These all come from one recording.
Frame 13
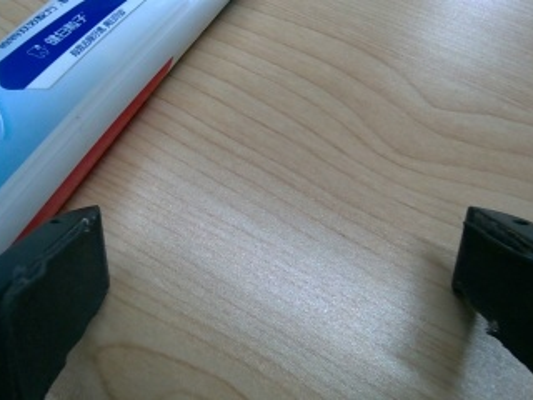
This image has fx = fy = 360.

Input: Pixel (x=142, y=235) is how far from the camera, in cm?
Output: 10.4
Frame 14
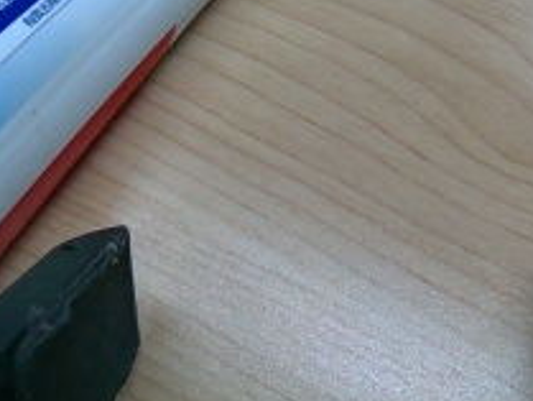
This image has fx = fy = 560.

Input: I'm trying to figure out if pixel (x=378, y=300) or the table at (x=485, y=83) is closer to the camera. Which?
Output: pixel (x=378, y=300)
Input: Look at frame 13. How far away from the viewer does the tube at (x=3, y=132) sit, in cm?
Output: 8.0
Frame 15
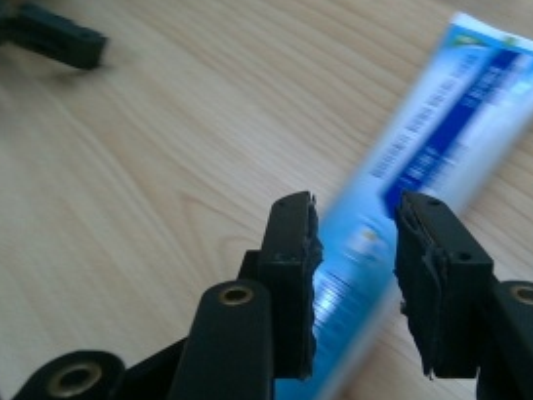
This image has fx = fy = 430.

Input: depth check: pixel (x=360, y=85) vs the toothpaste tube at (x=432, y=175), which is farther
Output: pixel (x=360, y=85)
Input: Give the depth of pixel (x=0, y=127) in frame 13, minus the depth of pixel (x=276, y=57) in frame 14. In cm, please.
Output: -5.8
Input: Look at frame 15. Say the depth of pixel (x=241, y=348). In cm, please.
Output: 5.9
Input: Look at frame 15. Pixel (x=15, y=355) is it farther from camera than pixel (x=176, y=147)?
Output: no
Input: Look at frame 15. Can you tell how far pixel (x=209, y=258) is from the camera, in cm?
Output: 17.9
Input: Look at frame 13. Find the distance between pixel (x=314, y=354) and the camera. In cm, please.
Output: 9.2
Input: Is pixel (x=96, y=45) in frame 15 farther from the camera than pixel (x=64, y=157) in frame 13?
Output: yes
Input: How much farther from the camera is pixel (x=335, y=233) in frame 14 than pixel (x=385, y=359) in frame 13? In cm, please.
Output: 2.1
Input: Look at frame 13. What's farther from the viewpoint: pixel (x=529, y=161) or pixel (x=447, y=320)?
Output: pixel (x=529, y=161)
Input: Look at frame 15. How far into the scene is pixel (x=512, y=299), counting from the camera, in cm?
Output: 6.4
